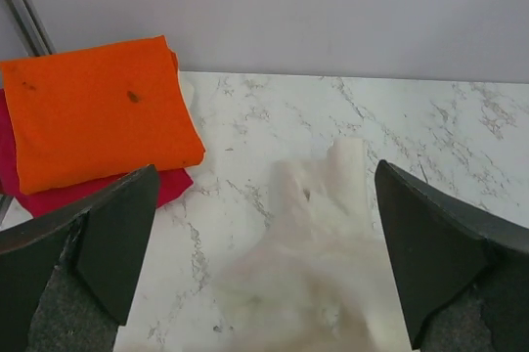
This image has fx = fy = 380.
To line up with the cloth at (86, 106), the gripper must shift left.
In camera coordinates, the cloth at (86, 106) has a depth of 46 cm.
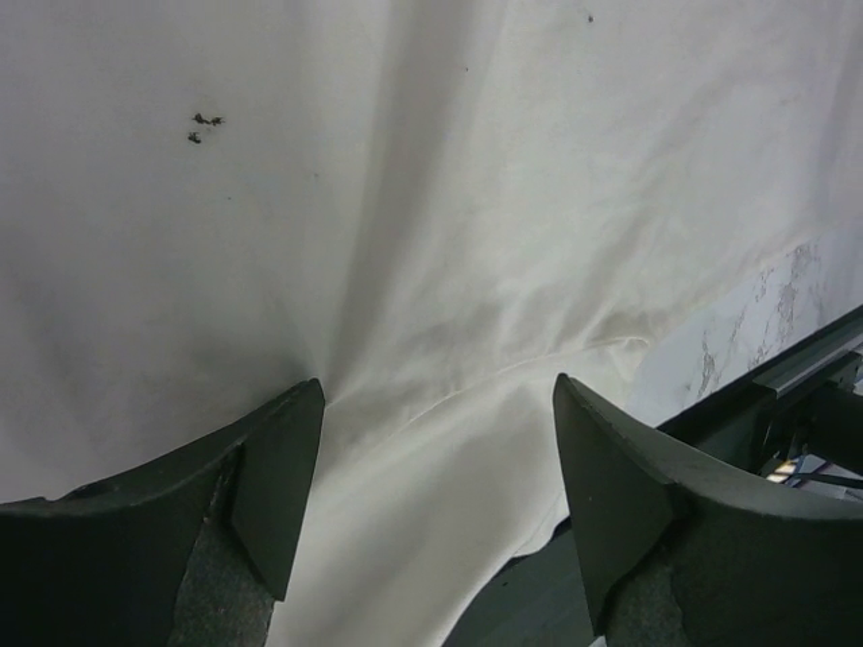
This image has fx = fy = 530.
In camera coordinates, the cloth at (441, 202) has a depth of 16 cm.
